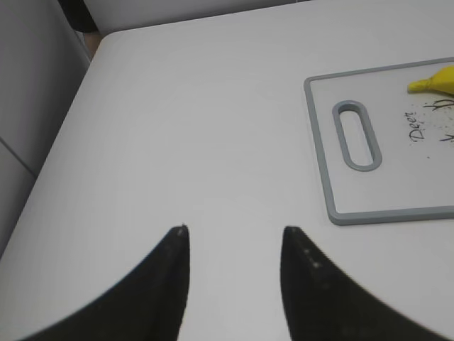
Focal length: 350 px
The side-to-side move that centers the gripper on the board seen at x=404, y=184 is 7.1 in right.
In the pointing direction, the distance still to close between the jaws and the board seen at x=404, y=184 is 9.3 in.
